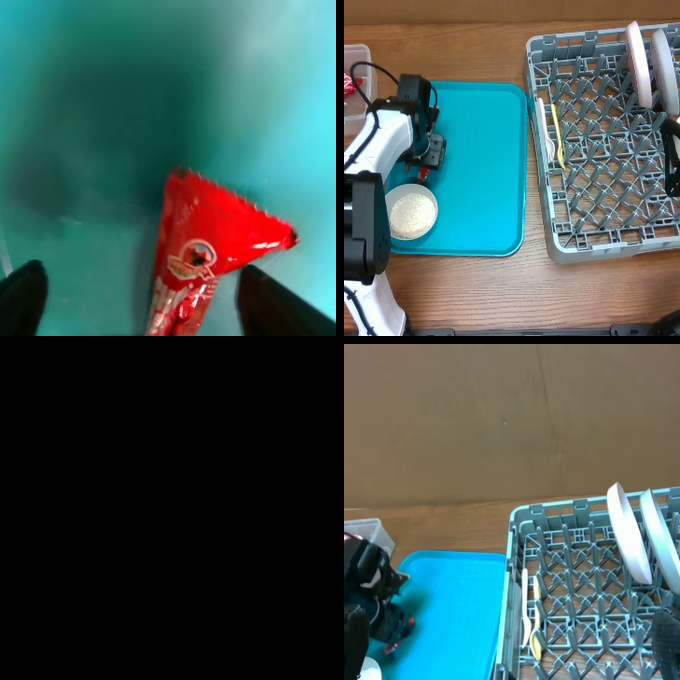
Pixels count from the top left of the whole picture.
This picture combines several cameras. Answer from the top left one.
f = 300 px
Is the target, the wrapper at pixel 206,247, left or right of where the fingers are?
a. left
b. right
b
